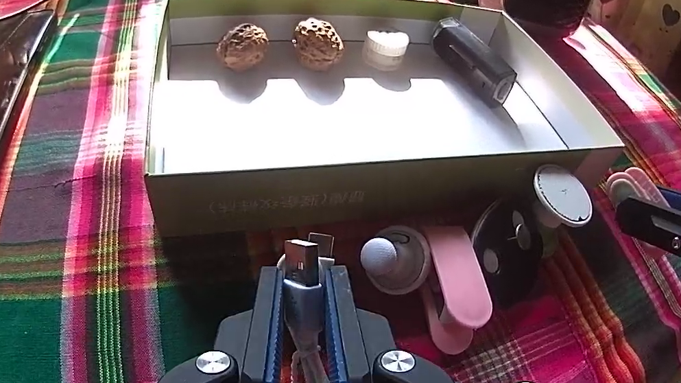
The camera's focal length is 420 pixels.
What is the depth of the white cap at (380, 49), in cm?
26.0
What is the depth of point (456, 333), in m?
0.139
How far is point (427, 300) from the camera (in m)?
0.148
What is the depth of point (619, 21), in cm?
44.0
